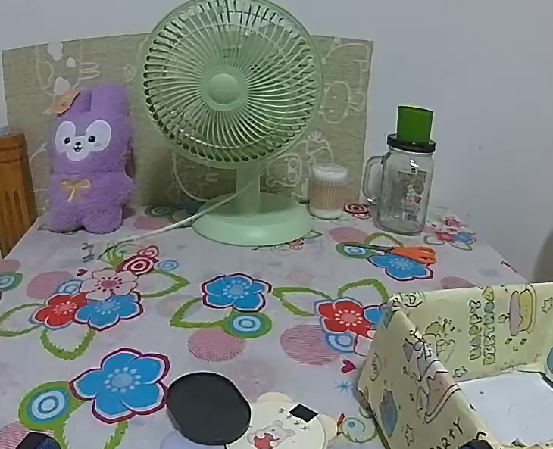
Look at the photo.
Compare the depth of the point at (x=102, y=375) and the point at (x=97, y=252); which is closer to the camera? Reply in plain English. That would be the point at (x=102, y=375).
How far is the point at (x=154, y=297) from where the picture was taken? Reply in plain English. Roughly 0.484 m from the viewpoint.
How far is the point at (x=325, y=400) from where the picture was taken? Reply in plain English. About 0.348 m.
From this vantage point, how far off is the point at (x=357, y=157)? Reply in plain English. Maybe 0.783 m.
